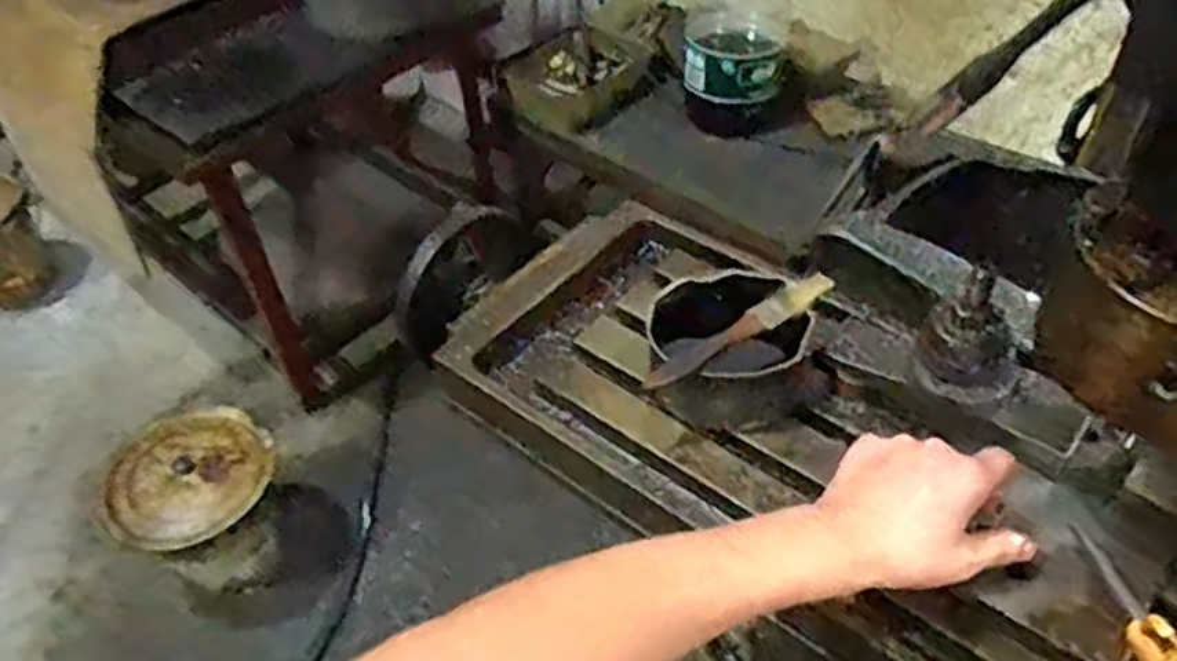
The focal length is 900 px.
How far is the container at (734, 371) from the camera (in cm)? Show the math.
Edge pixels: (645, 327), (815, 327)
True size across the view ≈ 11.7 cm
Size in pixels = 815 - 645 = 170 px
Distance = focal length * true size / size in pixels = 900 * 11.7 / 170 = 61.9 cm
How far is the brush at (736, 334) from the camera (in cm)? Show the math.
Edge pixels: (641, 387), (830, 279)
True size across the view ≈ 14.3 cm
Size in pixels = sqrt((830 - 641)^2 + (387 - 279)^2) = 218 px
Distance = focal length * true size / size in pixels = 900 * 14.3 / 218 = 59.0 cm
